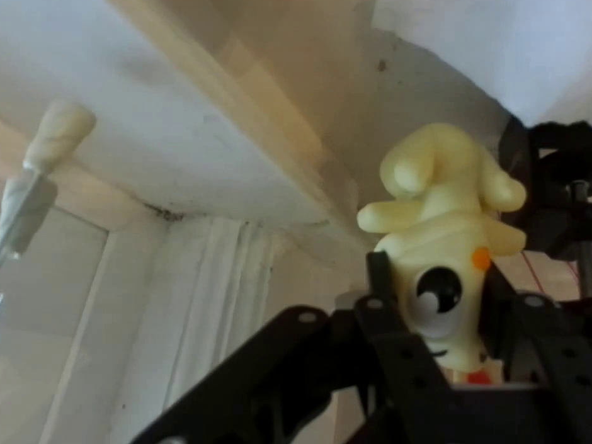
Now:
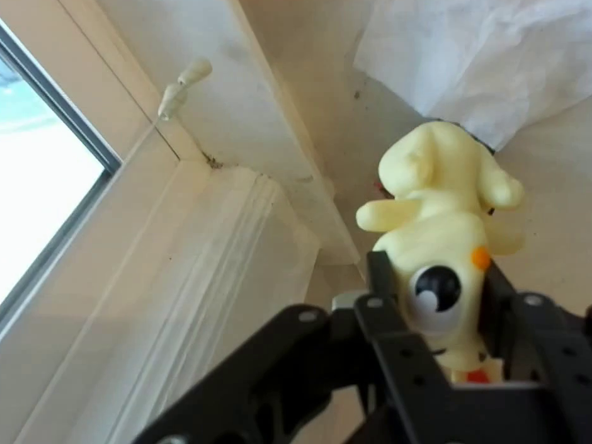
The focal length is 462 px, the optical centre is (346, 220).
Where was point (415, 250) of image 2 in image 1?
moved
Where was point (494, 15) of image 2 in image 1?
out of view
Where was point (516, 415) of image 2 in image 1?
on the gripper
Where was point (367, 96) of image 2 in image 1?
[399, 66]
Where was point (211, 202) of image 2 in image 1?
[174, 288]
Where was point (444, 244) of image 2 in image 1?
moved
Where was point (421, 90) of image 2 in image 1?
[513, 72]
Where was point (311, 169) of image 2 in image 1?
[324, 212]
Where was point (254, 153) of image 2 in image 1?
[227, 201]
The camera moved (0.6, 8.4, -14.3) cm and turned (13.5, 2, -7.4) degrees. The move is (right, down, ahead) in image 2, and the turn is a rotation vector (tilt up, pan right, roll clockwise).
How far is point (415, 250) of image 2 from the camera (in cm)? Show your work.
Same point in image 1: it moved, so can't triangulate
Depth by eye ~ 15.2 cm
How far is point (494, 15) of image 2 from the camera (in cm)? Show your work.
Same point in image 1: out of view, so can't triangulate
Depth by eye ~ 28.2 cm
